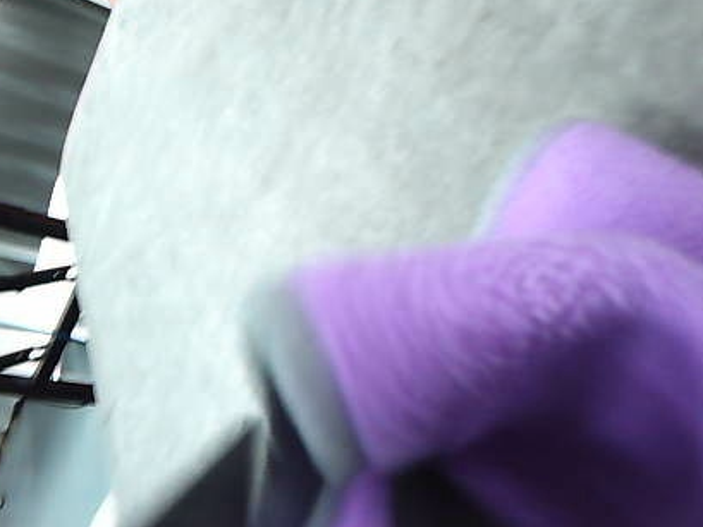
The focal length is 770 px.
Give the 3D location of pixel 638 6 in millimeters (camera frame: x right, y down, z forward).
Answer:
(62, -56, 170)

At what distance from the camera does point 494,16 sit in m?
0.21

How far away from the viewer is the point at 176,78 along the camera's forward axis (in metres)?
0.42

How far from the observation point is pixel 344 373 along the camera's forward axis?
0.326 ft

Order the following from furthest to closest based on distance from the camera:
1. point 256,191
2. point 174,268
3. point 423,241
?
point 174,268 → point 256,191 → point 423,241

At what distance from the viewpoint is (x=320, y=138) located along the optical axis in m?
0.27

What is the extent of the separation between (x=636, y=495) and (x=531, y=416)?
18mm

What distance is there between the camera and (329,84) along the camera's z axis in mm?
275

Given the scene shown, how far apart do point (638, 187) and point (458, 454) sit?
0.196 feet

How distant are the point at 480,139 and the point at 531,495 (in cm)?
11.4

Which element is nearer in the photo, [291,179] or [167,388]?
[291,179]

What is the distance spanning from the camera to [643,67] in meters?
0.17

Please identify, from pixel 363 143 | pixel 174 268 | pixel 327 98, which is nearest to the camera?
pixel 363 143

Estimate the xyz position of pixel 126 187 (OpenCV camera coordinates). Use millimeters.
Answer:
(-131, -44, 448)

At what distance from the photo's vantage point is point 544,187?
0.14m

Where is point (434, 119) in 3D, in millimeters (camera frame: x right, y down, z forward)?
(23, -41, 220)

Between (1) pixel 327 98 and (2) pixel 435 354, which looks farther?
(1) pixel 327 98

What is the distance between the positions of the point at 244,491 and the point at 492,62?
0.14 m

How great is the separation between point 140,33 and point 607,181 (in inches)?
16.72

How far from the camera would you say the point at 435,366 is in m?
0.10

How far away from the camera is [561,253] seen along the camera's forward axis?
11.0 centimetres

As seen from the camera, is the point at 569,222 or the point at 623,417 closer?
the point at 623,417
